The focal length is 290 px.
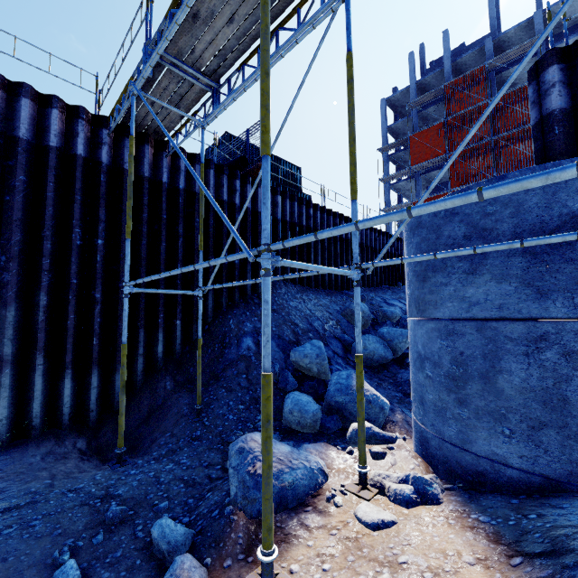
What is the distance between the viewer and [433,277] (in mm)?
3818

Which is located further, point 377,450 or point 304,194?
point 304,194

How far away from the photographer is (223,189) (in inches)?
382

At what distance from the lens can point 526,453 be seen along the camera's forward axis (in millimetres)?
2877

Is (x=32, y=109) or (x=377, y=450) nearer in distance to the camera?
(x=377, y=450)

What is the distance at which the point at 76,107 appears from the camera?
6.93m

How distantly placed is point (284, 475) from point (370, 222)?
10.00 ft

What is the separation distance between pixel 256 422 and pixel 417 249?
182 inches

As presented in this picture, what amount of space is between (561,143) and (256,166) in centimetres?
823

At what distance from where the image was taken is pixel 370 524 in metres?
2.74

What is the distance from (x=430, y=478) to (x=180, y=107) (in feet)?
28.4

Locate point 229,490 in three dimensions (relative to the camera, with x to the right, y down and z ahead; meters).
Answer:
(-0.73, 2.49, 3.56)

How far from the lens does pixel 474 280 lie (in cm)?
330

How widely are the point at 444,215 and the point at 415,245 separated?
0.64m

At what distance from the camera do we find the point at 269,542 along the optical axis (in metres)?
2.36

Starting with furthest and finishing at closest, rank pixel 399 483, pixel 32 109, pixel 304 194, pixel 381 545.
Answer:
pixel 304 194 → pixel 32 109 → pixel 399 483 → pixel 381 545

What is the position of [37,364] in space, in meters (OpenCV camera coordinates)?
(-5.30, 1.59, 6.09)

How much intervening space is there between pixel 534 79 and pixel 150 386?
36.4 feet

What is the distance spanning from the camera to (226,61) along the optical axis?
19.0 ft

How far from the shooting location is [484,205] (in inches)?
128

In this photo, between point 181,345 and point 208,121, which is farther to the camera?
point 181,345

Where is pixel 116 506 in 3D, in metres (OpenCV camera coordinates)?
(-2.30, 2.90, 3.86)

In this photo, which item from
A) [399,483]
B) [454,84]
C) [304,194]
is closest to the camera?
[399,483]
